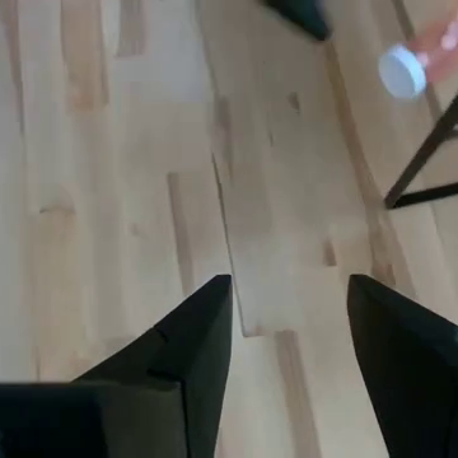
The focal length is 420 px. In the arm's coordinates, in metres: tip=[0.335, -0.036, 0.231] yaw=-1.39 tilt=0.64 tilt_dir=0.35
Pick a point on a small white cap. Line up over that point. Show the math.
Small white cap: at (403, 76)
Going straight down, the gripper lands at: (307, 326)
Error right in the picture ≈ 0.051 m
Error up in the picture ≈ 0.112 m
Picture right, in the arm's axes = (cos(yaw), sin(yaw)) = (cos(-1.39), sin(-1.39)) = (0.180, -0.984)
Picture up, in the arm's axes = (-sin(yaw), cos(yaw)) = (0.984, 0.180)
Move = error right × picture right + error up × picture up = 0.051 × (0.180, -0.984) + 0.112 × (0.984, 0.180) = (0.119, -0.030) m
Target = tip + move = (0.335, -0.036) + (0.119, -0.030) = (0.454, -0.066) m
Length of the move = √(0.119² + (-0.030)²) = 0.123 m
Lined up already (within 0.02 m)? 0.123 ≥ 0.02, so no
